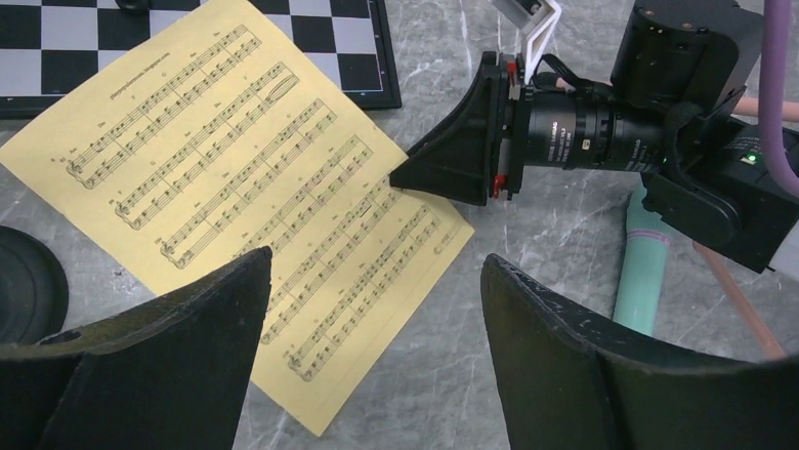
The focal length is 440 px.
To centre the board located at (x=51, y=30), which direction would be productive to pan, right or left? Return JSON.
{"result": "left"}
If things can only be pushed leftward in the camera's view, which of the green tube or the yellow sheet music should be pushed to widen the gap between them? Return JSON.
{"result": "the yellow sheet music"}
If the camera image is displayed rotated a half-turn, which side, left or right, would the green tube be on relative to the yellow sheet music? Return JSON.
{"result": "left"}
Moving your eyes upward from the bottom of the picture, which do you hit first: the green tube or the yellow sheet music? Return JSON.
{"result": "the green tube"}
Compared with the green tube, does the yellow sheet music have more room between it and the photo's top edge? Return JSON.
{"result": "no"}
Compared with the right side of the image, does the left side show more or less of the board located at (x=51, y=30)? Return JSON.
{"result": "more"}
